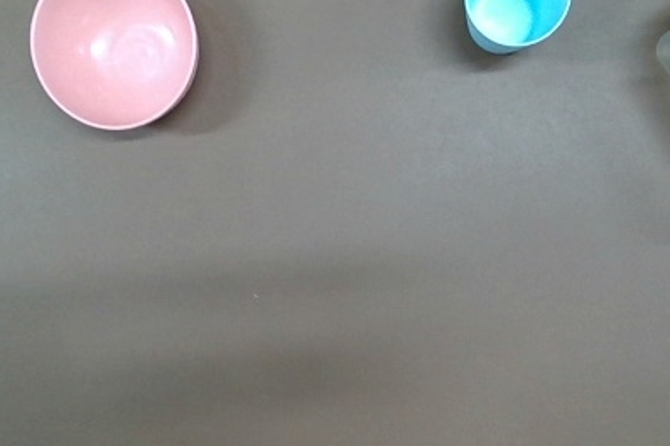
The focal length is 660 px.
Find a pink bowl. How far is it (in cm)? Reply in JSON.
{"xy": [115, 43], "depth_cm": 54.8}
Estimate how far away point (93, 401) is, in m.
0.601
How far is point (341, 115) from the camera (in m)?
0.559
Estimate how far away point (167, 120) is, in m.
0.568
